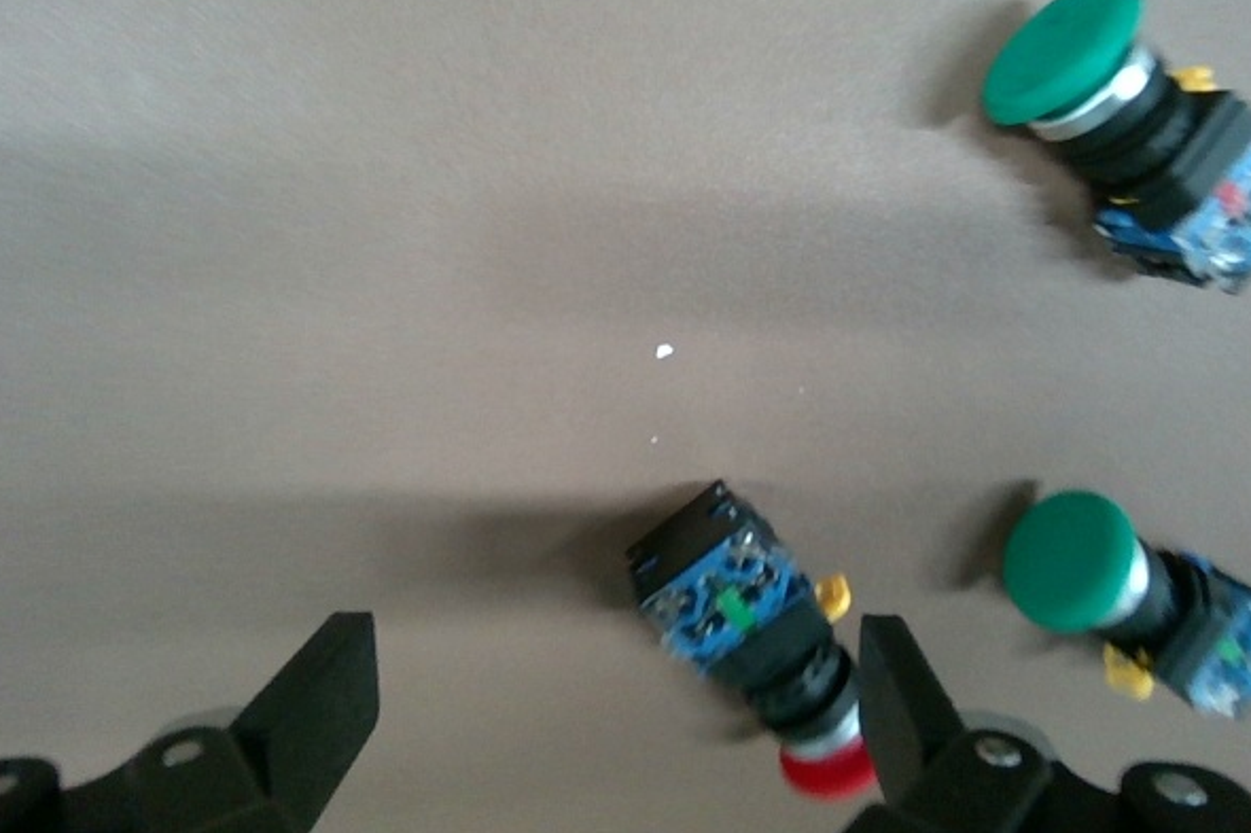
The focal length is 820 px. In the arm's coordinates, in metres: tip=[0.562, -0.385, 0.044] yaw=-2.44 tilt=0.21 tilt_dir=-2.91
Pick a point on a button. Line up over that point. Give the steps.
Button: pixel (745, 615)
Where the gripper would land: (593, 557)
Error right in the picture ≈ 0.033 m
Error up in the picture ≈ -0.006 m
Picture right, in the arm's axes = (cos(yaw), sin(yaw)) = (cos(-2.44), sin(-2.44)) = (-0.764, -0.645)
Picture up, in the arm's axes = (-sin(yaw), cos(yaw)) = (0.645, -0.764)
Move = error right * picture right + error up * picture up = 0.033 * (-0.764, -0.645) + (-0.006) * (0.645, -0.764) = (-0.029, -0.017) m
New position = tip + move = (0.562, -0.385) + (-0.029, -0.017) = (0.533, -0.402) m
Distance to move = sqrt((-0.029)^2 + (-0.017)^2) = 0.034 m
Lined up to begin with (within 0.02 m)? 0.034 >= 0.02, so no
